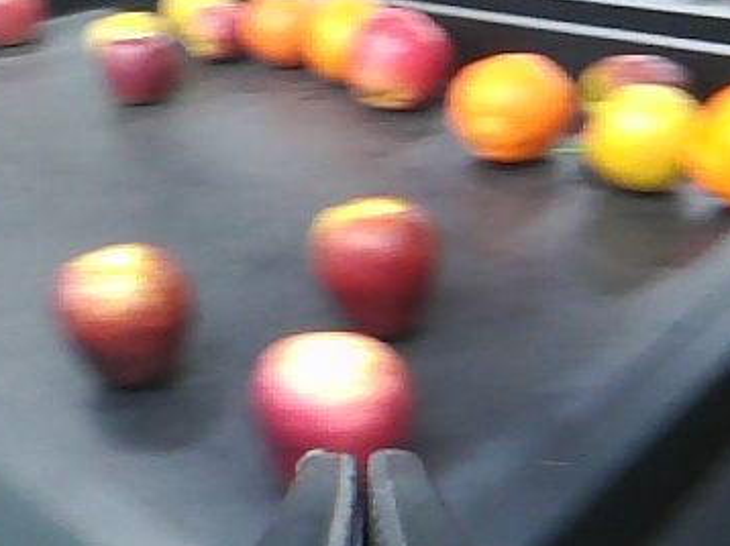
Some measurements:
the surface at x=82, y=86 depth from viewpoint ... 116 cm
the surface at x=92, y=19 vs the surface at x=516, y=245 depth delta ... 70 cm
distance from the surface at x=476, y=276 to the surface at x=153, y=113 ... 49 cm
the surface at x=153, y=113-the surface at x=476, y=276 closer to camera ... The surface at x=476, y=276
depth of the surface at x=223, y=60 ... 122 cm
